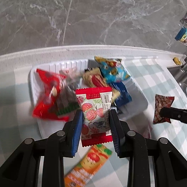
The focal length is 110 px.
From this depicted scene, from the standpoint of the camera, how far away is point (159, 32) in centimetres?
36.0

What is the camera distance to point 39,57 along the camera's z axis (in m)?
0.244

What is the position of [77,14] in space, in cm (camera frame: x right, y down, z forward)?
(-3.9, -17.7, 19.8)

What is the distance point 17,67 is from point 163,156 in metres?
0.321

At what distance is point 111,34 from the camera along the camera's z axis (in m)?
0.293

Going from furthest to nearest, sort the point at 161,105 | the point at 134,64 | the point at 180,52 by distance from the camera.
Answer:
1. the point at 180,52
2. the point at 134,64
3. the point at 161,105

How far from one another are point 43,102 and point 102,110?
0.383 ft

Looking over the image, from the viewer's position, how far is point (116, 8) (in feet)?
0.697

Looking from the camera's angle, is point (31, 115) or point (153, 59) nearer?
point (31, 115)

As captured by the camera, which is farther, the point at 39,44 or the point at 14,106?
the point at 39,44

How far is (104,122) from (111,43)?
0.290 metres

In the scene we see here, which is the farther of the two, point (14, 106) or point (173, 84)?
point (173, 84)

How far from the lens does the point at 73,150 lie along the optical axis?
7.3cm

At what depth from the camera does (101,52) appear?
12.82 inches

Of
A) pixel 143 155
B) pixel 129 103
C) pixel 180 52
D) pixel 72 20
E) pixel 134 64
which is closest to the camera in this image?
pixel 143 155

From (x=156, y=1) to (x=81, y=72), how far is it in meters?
0.347

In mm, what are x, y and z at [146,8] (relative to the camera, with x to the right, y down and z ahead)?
(166, -262, 231)

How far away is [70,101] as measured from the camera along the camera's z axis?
18.6 cm

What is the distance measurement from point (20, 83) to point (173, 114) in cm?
34.3

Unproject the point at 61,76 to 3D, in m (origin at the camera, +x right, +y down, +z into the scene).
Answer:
(-0.071, -0.036, 0.229)

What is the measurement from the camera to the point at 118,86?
0.280 metres

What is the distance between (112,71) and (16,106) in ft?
0.796

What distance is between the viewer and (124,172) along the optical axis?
19.4cm
